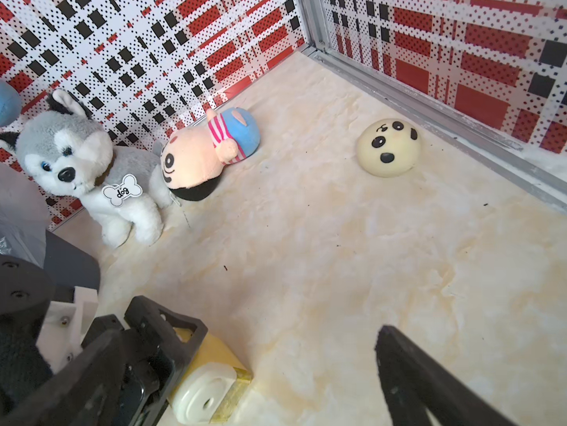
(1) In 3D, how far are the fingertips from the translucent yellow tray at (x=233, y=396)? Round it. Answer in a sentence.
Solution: The translucent yellow tray at (x=233, y=396) sits 0.19m from the gripper's fingertips.
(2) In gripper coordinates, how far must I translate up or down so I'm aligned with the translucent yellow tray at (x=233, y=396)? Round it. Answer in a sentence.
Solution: In the gripper frame, the vertical correction needed to align with the translucent yellow tray at (x=233, y=396) is 0.18m down.
